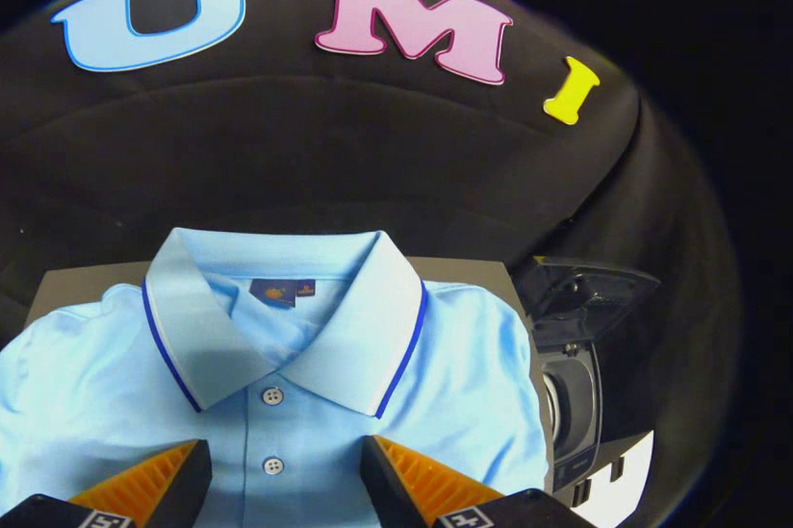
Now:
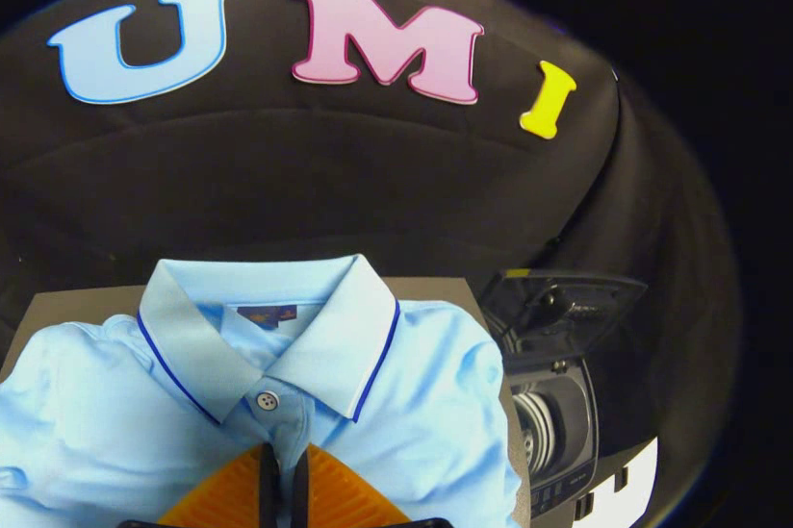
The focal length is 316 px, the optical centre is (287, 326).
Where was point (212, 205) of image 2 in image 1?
[224, 170]
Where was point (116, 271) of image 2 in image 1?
[124, 239]
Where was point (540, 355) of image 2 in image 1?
[552, 336]
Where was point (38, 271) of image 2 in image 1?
[40, 241]
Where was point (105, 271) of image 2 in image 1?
[111, 240]
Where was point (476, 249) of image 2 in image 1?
[491, 225]
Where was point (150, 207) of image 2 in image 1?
[159, 173]
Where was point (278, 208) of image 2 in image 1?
[294, 174]
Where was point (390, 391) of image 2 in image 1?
[436, 375]
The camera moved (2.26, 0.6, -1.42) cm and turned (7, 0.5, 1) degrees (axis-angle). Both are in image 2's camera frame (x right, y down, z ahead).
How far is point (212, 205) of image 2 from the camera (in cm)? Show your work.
Same point in image 1: (224, 170)
Lens distortion: too large to triangulate
Estimated depth ≈ 60.9 cm
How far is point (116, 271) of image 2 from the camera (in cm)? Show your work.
Same point in image 1: (124, 239)
Lens distortion: too large to triangulate
Estimated depth ≈ 73.4 cm
